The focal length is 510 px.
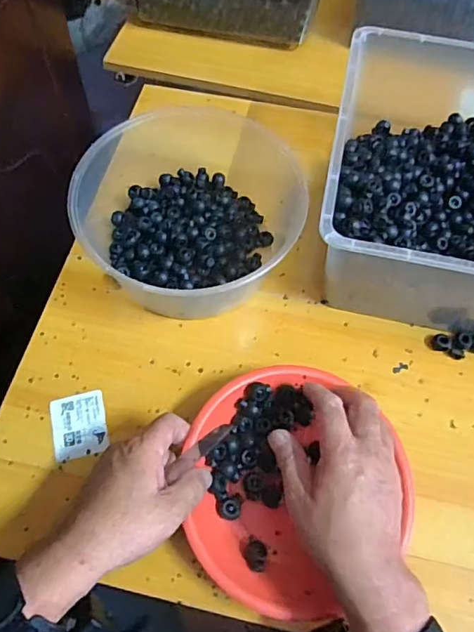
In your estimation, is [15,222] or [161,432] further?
[15,222]

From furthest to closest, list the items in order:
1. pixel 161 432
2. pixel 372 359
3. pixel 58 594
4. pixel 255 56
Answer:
pixel 255 56, pixel 372 359, pixel 161 432, pixel 58 594

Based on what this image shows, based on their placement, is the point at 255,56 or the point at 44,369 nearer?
the point at 44,369

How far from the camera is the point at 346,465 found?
14.88 inches

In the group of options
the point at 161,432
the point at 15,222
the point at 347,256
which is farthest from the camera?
the point at 15,222

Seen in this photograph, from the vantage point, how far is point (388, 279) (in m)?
0.484

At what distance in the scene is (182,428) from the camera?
1.449ft

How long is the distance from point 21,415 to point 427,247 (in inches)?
17.37

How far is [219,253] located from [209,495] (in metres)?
0.243

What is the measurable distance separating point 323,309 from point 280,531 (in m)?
0.223

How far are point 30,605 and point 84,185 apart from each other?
35.7cm

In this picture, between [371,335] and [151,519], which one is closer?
[151,519]

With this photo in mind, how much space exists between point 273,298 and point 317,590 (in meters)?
0.272

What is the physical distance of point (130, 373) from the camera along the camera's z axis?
0.511m

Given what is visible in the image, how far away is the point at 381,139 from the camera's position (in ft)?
2.016

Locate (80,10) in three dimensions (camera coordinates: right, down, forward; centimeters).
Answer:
(-41.2, -80.1, 129.8)

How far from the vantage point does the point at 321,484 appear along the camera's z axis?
381mm

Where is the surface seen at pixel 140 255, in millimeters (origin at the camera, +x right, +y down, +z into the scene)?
(-104, -65, 548)

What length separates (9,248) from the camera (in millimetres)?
644

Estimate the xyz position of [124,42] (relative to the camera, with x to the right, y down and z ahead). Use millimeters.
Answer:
(-162, -394, 716)

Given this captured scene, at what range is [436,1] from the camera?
0.652 metres

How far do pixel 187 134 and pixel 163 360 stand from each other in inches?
10.54

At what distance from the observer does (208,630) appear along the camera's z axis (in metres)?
0.837
